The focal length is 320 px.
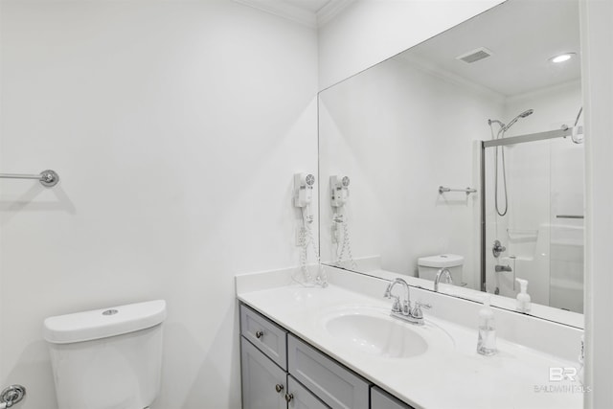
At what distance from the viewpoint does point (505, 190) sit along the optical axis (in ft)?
3.95

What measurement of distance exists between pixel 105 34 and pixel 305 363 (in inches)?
63.8

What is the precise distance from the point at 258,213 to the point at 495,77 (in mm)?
1265

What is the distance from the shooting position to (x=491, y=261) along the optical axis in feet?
4.06

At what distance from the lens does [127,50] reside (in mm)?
1445

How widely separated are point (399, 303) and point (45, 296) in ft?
4.83

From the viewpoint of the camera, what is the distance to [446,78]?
1410 mm

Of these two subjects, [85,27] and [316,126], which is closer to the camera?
[85,27]

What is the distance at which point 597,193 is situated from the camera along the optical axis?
410 millimetres

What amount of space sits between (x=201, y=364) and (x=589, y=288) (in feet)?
5.46

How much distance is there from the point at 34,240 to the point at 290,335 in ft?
3.57

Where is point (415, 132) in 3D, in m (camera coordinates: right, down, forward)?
(0.53, -0.35, 1.57)

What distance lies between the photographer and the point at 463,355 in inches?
40.5

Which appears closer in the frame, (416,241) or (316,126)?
(416,241)

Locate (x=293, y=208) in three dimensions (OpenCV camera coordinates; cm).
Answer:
(-8, 2, 192)

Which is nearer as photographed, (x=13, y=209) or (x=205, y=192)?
(x=13, y=209)

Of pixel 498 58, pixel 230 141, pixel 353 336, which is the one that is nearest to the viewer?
pixel 498 58

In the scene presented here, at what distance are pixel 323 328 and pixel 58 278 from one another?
1103mm

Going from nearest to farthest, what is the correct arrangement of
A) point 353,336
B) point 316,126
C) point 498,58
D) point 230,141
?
point 498,58
point 353,336
point 230,141
point 316,126

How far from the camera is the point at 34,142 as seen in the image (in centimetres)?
127

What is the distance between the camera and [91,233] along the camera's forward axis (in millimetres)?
1371

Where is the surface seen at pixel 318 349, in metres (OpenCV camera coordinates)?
(0.04, 0.52, 1.14)

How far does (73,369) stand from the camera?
1171 mm
